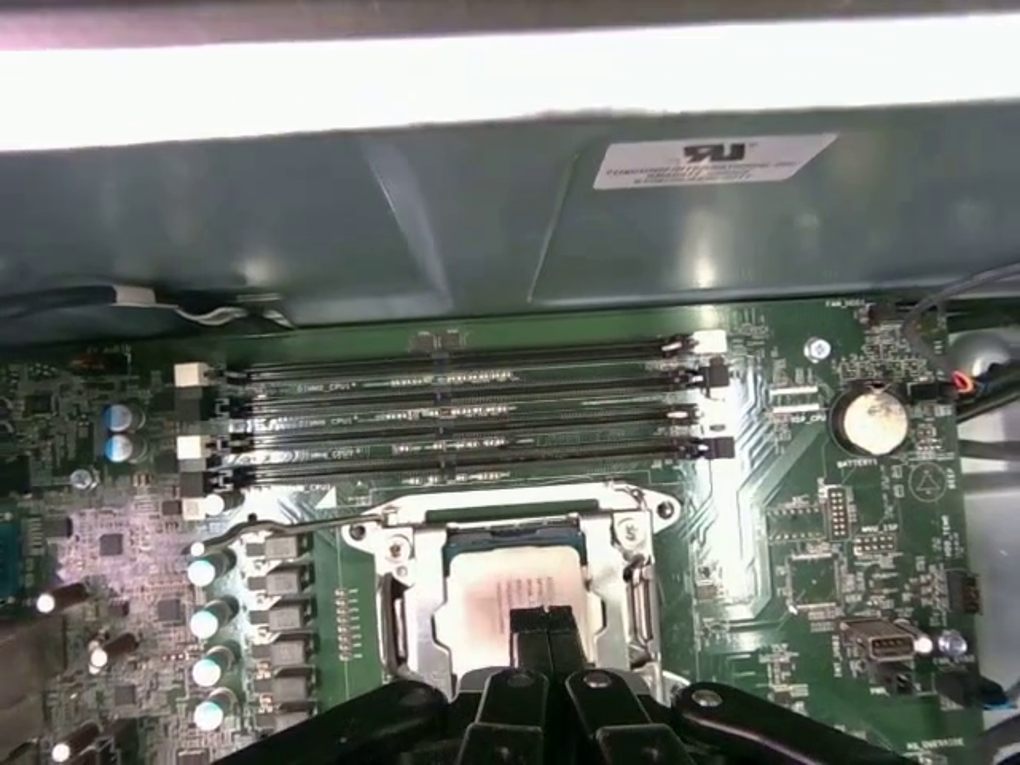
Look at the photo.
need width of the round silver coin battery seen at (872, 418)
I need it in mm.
23 millimetres
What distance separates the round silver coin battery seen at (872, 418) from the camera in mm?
192 millimetres
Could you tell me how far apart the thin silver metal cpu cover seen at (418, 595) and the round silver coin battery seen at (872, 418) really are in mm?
147 millimetres
